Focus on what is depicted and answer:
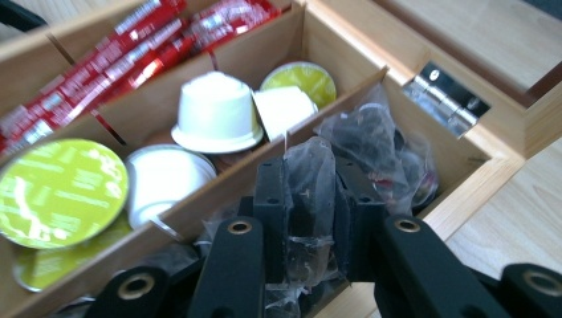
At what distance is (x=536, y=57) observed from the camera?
0.264 meters

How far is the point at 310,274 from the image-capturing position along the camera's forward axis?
0.087 metres

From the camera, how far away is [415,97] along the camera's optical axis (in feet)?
0.496

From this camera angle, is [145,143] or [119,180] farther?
[145,143]

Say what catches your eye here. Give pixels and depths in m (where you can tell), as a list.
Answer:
- white capsule (216,113): 0.150 m
- clear-wrapped dark tea packet (308,204)
- green lid (60,192): 0.130 m

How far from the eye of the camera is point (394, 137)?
0.154 meters

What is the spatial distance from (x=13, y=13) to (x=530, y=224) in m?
0.438

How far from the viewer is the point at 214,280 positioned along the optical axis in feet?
0.176

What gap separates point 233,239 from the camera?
0.066m

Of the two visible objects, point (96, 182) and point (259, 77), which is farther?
point (259, 77)

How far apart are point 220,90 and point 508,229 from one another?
0.206 m

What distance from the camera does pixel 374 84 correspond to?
15.7 centimetres

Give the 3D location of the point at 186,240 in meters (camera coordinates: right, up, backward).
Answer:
(-0.046, -0.040, -0.142)

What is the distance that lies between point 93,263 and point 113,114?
3.04 inches

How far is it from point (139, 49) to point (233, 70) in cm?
5.8

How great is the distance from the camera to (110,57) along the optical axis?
6.94 inches

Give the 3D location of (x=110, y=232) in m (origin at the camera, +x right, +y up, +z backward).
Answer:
(-0.085, -0.037, -0.143)

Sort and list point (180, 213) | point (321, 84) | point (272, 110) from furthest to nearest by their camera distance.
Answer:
1. point (321, 84)
2. point (272, 110)
3. point (180, 213)
